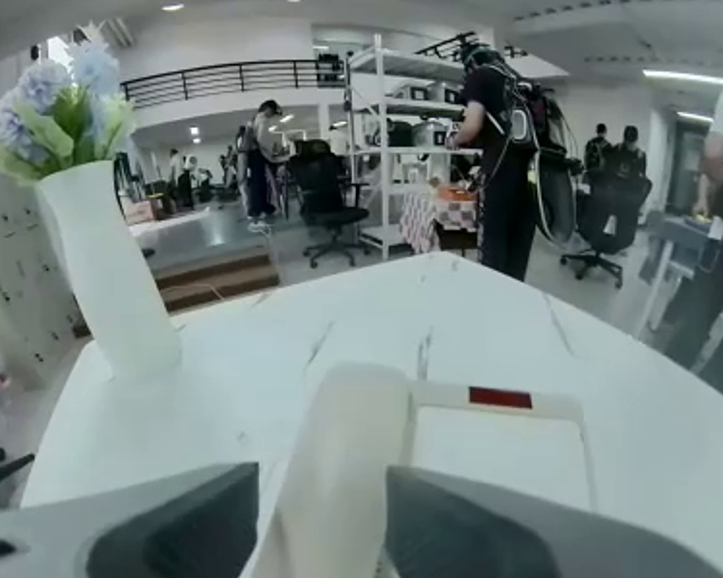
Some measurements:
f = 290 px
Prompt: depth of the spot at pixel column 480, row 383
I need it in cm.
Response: About 27.3 cm.

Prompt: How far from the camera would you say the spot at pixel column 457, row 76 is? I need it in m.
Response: About 2.764 m.

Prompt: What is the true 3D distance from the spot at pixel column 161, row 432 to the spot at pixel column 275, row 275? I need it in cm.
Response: About 220.7 cm.

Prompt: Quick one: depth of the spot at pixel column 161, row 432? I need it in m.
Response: About 0.211 m.

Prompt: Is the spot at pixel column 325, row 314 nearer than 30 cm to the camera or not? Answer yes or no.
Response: No.

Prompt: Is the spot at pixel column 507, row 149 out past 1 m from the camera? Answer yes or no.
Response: Yes.

